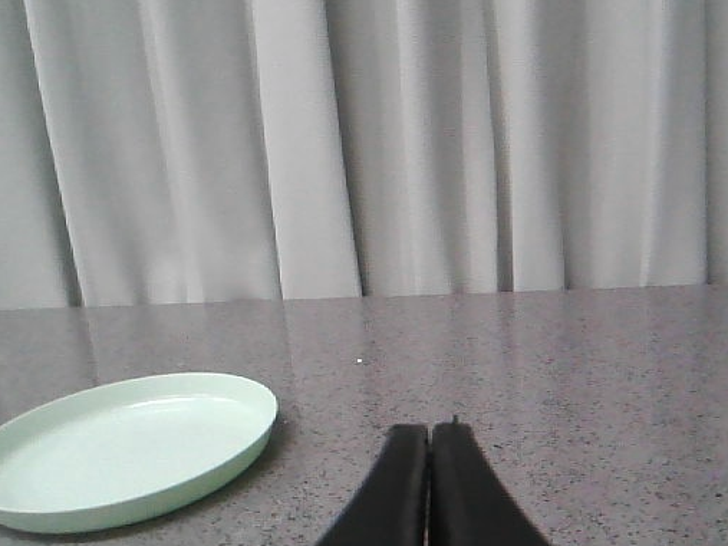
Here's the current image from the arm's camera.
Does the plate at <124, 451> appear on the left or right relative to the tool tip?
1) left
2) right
1)
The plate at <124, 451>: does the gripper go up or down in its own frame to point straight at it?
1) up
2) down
2)
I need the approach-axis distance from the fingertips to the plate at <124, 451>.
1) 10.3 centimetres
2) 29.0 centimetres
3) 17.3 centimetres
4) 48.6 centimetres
2)
